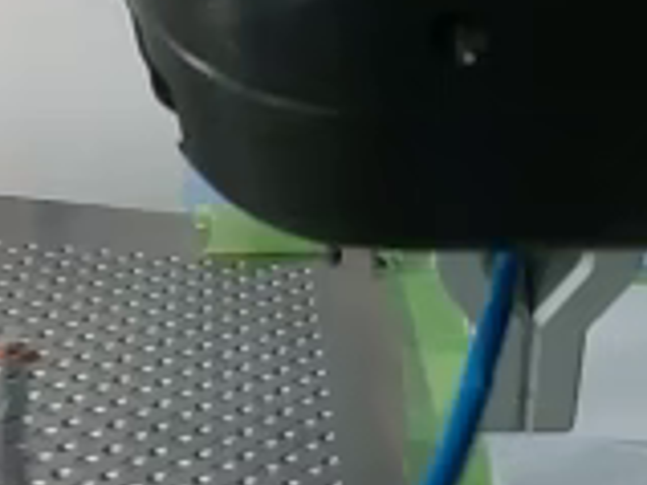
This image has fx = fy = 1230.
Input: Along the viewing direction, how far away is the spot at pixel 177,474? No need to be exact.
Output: 56 cm
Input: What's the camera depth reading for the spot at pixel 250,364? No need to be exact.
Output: 65 cm
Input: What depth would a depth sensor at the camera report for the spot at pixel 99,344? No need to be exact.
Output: 65 cm
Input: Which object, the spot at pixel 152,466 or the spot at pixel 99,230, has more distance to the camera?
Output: the spot at pixel 99,230
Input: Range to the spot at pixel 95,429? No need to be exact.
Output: 58 cm
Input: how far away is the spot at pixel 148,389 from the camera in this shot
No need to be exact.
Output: 62 cm
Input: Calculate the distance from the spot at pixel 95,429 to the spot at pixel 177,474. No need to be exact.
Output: 5 cm
